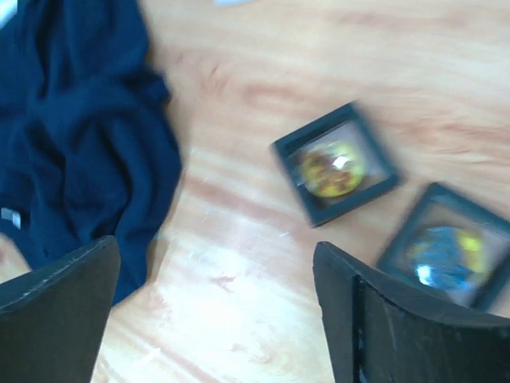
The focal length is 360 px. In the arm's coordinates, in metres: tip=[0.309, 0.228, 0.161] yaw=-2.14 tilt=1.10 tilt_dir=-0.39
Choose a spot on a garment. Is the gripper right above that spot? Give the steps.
Garment: at (74, 182)
Where the gripper would land: (288, 256)
Gap right in the image ≈ -0.173 m
Gap up in the image ≈ 0.065 m
Image right, in the arm's axes = (cos(yaw), sin(yaw)) = (cos(-2.14), sin(-2.14)) = (-0.539, -0.842)
Image up, in the arm's axes = (-sin(yaw), cos(yaw)) = (0.842, -0.539)
Move = gap right × image right + gap up × image up = -0.173 × (-0.539, -0.842) + 0.065 × (0.842, -0.539) = (0.148, 0.111) m
Target = tip + move = (0.309, 0.228) + (0.148, 0.111) = (0.457, 0.339) m
Length of the move = √(0.148² + 0.111²) = 0.185 m
Lined up (within 0.02 m)? 0.185 ≥ 0.02, so no
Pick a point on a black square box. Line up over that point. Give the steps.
Black square box: at (336, 140)
Where the gripper would land: (288, 256)
Gap right in the image ≈ 0.042 m
Gap up in the image ≈ 0.086 m
Image right, in the arm's axes = (cos(yaw), sin(yaw)) = (cos(-2.14), sin(-2.14)) = (-0.539, -0.842)
Image up, in the arm's axes = (-sin(yaw), cos(yaw)) = (0.842, -0.539)
Move = gap right × image right + gap up × image up = 0.042 × (-0.539, -0.842) + 0.086 × (0.842, -0.539) = (0.050, -0.082) m
Target = tip + move = (0.309, 0.228) + (0.050, -0.082) = (0.359, 0.146) m
Length of the move = √(0.050² + (-0.082)²) = 0.096 m
Lined up already (within 0.02 m)? 0.096 ≥ 0.02, so no
